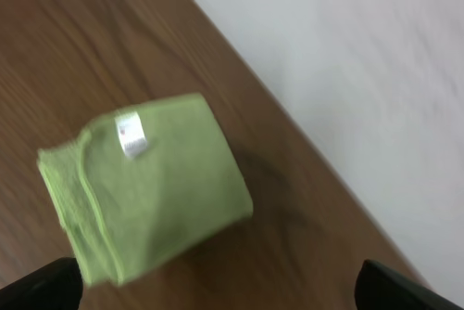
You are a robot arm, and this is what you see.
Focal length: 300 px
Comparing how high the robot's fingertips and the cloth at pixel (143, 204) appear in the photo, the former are lower.
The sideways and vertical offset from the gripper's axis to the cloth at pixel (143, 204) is 0.056 m left and 0.055 m down.
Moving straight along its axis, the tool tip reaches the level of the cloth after 0.124 m.
